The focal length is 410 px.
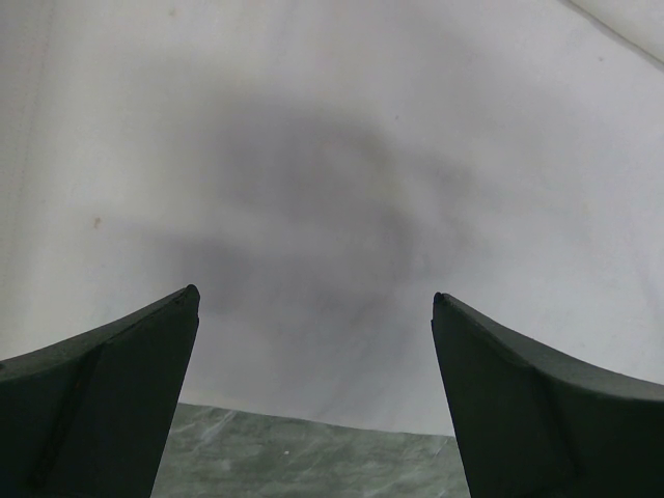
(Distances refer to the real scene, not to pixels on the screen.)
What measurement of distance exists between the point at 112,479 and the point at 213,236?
0.347 ft

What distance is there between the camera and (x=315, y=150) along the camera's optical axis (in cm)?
17.8

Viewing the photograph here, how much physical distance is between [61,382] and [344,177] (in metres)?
0.14

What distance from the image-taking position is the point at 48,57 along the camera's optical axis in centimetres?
14.6

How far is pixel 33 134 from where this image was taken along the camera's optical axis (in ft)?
0.50

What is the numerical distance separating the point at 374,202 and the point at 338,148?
3.0 cm

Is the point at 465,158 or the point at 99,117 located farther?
the point at 465,158

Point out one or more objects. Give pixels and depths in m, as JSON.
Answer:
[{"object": "cloth", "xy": [332, 156], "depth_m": 0.180}]

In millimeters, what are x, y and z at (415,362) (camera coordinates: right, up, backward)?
(48, -62, -228)

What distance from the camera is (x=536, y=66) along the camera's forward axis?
187mm

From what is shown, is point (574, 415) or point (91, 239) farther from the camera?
point (91, 239)

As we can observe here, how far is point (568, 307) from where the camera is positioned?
0.779 ft

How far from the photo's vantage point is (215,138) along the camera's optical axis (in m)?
0.17

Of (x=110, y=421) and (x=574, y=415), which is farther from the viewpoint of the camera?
(x=110, y=421)

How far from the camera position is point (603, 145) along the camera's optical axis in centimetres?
20.8

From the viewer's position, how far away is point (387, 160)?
0.19 m

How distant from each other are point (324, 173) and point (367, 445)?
6.60 inches

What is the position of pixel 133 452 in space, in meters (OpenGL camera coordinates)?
(-0.050, -0.051, -0.102)
